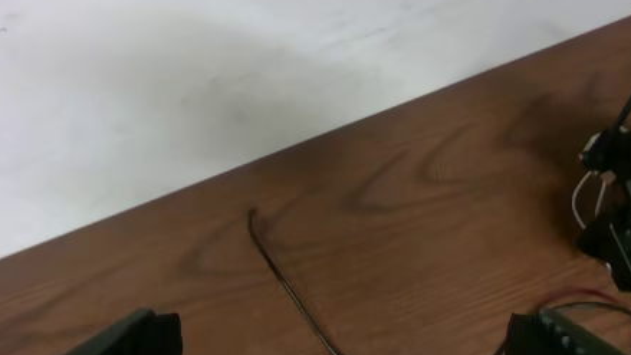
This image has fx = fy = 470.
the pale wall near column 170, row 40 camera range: 15.9 inches.
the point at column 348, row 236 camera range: 20.8 inches.
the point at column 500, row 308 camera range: 18.4 inches.
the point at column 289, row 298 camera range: 19.9 inches.
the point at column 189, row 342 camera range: 19.7 inches.
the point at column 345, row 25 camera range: 18.0 inches.
